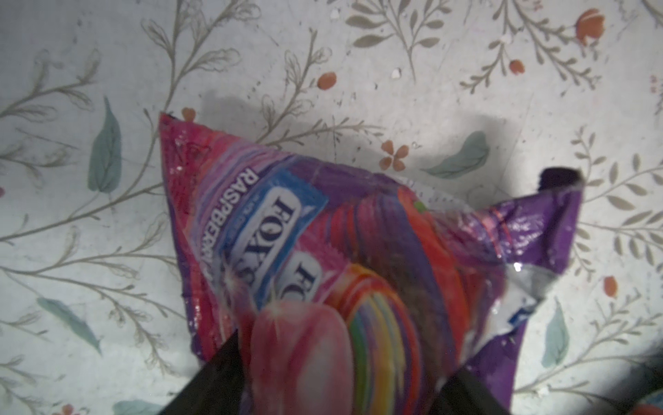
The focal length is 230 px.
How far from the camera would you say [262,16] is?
3.45 inches

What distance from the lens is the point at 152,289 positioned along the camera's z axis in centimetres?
10.1

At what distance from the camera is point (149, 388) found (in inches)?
4.20

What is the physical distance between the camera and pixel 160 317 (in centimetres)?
10.3

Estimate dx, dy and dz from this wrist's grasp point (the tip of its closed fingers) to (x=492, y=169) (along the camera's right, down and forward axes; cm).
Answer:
(6.6, -6.5, 0.0)

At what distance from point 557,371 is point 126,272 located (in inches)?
7.83

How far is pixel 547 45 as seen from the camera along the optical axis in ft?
0.295

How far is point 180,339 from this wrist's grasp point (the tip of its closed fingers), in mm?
69

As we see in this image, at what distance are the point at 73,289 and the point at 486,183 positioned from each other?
18.2 cm

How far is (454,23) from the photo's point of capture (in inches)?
3.49

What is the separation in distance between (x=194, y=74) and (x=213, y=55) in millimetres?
10

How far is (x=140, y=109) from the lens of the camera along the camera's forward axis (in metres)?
0.092

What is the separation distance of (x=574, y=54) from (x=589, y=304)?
0.100 metres

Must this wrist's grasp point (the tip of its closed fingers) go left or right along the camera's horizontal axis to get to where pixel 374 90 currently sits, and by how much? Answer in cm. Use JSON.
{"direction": "right", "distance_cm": 1.7}

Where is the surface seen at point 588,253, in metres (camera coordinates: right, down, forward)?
(0.111, 0.019, 0.100)

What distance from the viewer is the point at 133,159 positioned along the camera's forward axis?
0.308 feet

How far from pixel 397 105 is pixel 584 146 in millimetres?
78

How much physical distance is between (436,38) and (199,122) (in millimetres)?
98

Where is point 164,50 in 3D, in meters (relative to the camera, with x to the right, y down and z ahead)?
(-0.064, -0.056, 0.089)

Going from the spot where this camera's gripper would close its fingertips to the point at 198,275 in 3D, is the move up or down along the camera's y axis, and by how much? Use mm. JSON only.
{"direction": "up", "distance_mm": 24}

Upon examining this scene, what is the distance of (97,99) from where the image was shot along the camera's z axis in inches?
3.58

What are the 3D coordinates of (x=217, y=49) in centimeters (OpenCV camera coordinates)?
(-4.4, -5.7, 8.9)
